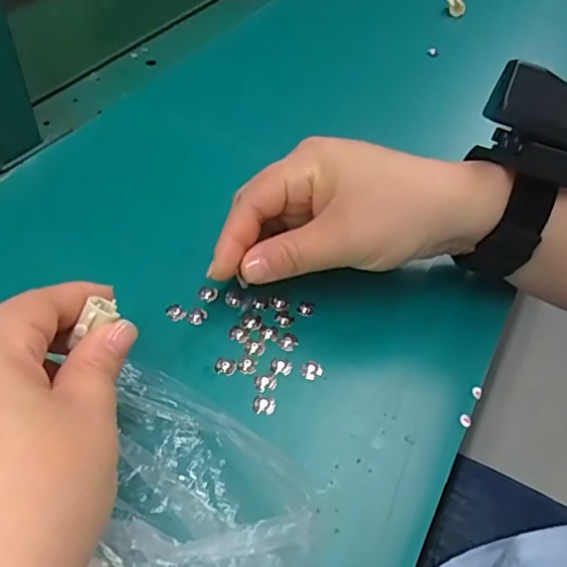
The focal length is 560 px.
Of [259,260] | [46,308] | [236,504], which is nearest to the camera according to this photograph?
[46,308]

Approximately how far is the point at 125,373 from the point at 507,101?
20.8cm

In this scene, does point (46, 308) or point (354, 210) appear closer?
point (46, 308)

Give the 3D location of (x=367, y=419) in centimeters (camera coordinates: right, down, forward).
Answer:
(3.9, 6.3, 25.9)

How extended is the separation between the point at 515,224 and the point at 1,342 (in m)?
0.22

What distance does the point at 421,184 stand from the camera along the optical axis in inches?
10.18

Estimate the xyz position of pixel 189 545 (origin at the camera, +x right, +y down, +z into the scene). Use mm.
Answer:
(-36, 99, 213)

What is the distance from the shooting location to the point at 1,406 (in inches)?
6.17

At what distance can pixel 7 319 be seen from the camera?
0.18 meters

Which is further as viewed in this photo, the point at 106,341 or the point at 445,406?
the point at 445,406

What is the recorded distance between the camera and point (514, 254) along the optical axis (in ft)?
0.91

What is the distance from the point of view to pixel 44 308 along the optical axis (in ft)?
0.65

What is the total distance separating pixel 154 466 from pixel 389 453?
0.10 meters

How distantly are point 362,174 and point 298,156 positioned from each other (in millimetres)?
32

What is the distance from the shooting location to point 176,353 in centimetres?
27.6

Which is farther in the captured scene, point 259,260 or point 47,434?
point 259,260

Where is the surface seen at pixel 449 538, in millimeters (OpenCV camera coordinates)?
(132, 204, 449)

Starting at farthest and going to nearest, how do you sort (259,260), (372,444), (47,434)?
(259,260) → (372,444) → (47,434)

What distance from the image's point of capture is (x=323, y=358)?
0.28 metres

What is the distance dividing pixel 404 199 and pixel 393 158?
0.02 m

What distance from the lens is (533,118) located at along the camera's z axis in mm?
244

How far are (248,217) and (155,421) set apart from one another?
0.10 m

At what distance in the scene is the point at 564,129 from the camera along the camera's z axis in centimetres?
24.5
